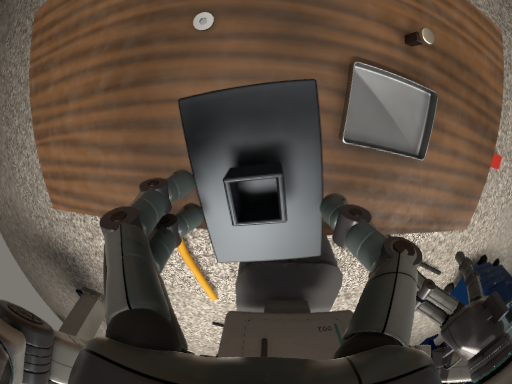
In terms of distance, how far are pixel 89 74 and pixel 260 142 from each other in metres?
0.520

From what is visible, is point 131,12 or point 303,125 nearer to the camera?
point 303,125

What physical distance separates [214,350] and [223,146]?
361.7cm

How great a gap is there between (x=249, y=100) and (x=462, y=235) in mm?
2759

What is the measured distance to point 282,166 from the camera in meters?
0.120

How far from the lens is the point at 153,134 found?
1.313 ft

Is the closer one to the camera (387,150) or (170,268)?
(387,150)

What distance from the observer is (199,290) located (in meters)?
1.890

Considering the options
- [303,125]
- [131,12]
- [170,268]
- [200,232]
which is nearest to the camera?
[303,125]

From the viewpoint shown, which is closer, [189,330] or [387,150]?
[387,150]

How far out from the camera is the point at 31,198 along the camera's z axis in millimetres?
1576

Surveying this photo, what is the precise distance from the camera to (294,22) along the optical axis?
295 mm

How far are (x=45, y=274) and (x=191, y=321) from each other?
10.661 ft

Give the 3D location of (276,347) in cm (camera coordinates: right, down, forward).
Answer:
(4.4, 33.6, 36.7)

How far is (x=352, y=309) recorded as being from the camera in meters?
1.981

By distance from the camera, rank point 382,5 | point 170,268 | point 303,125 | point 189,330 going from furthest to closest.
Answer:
point 189,330 > point 170,268 > point 382,5 > point 303,125

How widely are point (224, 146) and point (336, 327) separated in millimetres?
511

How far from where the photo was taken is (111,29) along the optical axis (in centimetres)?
29.0

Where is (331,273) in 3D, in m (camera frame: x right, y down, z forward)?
(0.211, 0.228, 0.533)

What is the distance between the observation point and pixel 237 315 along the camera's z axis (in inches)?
18.27

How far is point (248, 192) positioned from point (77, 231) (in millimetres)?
2546

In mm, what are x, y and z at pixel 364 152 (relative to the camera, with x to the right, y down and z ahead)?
(228, -83, 396)

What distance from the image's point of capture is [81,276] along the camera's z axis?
2092 millimetres
